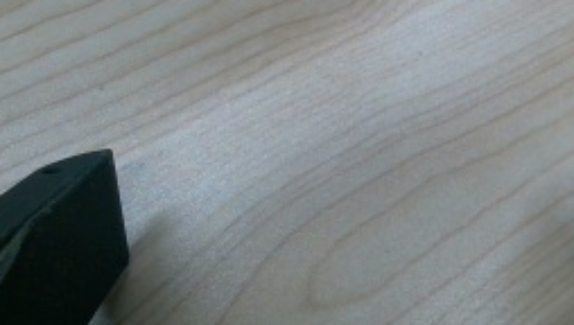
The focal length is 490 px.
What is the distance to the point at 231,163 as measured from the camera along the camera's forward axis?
0.262 feet

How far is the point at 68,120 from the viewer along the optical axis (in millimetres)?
85

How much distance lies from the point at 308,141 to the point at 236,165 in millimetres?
12

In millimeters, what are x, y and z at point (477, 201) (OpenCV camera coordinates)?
(30, 6, 75)

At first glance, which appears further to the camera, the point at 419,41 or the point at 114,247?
the point at 419,41

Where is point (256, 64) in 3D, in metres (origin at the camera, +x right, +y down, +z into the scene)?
(-0.005, -0.017, 0.087)

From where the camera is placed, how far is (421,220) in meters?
0.075

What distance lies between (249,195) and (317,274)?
1.6 cm

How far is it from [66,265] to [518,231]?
0.062 meters

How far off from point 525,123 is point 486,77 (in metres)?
0.010

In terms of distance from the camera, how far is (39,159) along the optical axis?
0.269 feet

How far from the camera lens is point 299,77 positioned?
8.6cm

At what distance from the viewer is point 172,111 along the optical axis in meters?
0.084

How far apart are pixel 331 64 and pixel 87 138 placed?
0.043 meters

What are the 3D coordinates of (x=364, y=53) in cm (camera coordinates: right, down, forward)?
(1.4, -2.0, 8.7)

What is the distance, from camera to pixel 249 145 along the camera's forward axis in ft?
0.266

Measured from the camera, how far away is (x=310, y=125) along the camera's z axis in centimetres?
8.2

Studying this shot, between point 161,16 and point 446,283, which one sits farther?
point 161,16

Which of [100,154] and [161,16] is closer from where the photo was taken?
[100,154]

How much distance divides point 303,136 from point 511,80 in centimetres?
3.8

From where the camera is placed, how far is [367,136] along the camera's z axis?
0.264 ft
